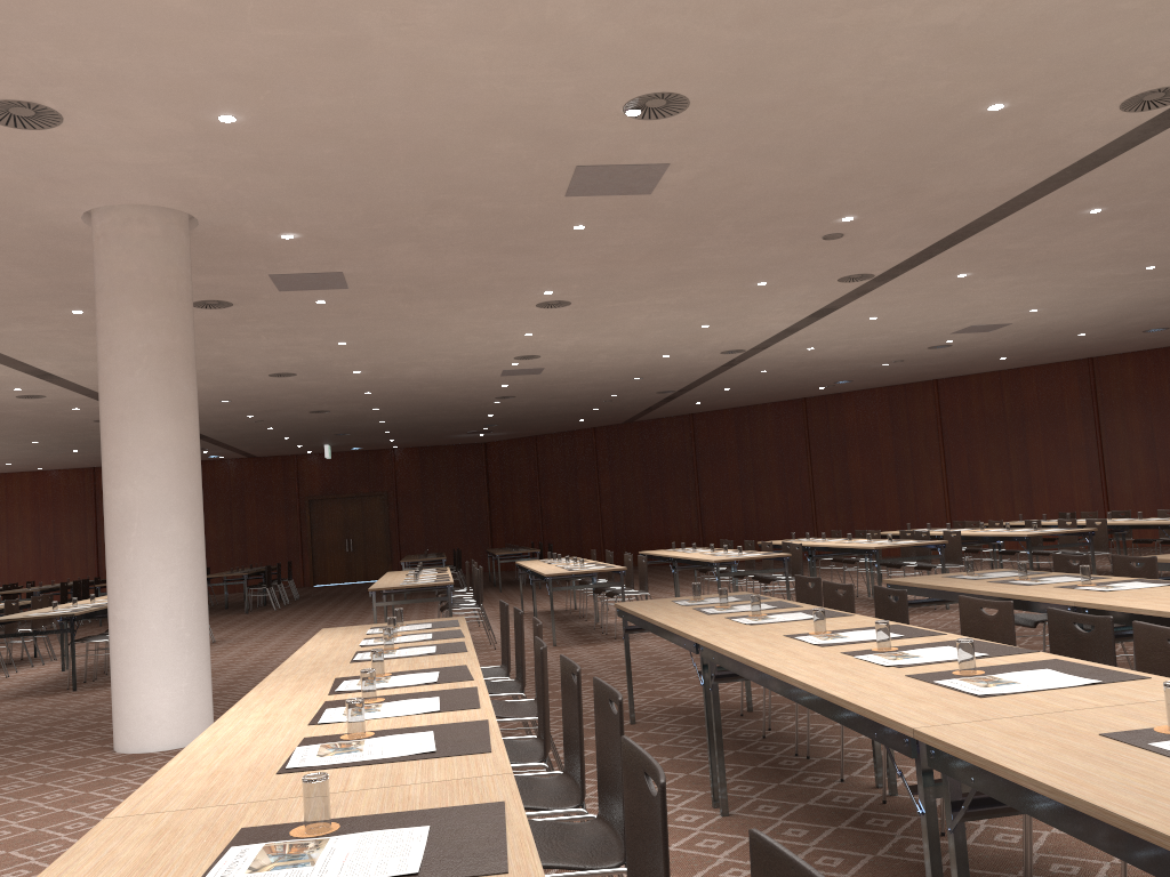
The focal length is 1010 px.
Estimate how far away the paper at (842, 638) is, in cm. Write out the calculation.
Endpoints: (805, 642), (898, 633)
Physical size ≈ 41.3 cm
Size in pixels = √((898 − 805)² + (642 − 633)²) = 93 px
Depth = focal length × physical size ÷ size in pixels = 1010 × 41.3 ÷ 93 = 448.5 cm
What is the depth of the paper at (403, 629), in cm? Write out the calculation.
Endpoints: (366, 631), (432, 625)
Physical size ≈ 41.4 cm
Size in pixels = √((432 − 366)² + (631 − 625)²) = 66 px
Depth = focal length × physical size ÷ size in pixels = 1010 × 41.4 ÷ 66 = 633.5 cm
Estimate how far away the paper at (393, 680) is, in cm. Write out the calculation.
Endpoints: (337, 686), (438, 676)
Physical size ≈ 41.5 cm
Size in pixels = √((438 − 337)² + (686 − 676)²) = 101 px
Depth = focal length × physical size ÷ size in pixels = 1010 × 41.5 ÷ 101 = 415.0 cm
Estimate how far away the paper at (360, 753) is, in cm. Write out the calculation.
Endpoints: (289, 759), (435, 741)
Physical size ≈ 41.7 cm
Size in pixels = √((435 − 289)² + (759 − 741)²) = 147 px
Depth = focal length × physical size ÷ size in pixels = 1010 × 41.7 ÷ 147 = 286.5 cm
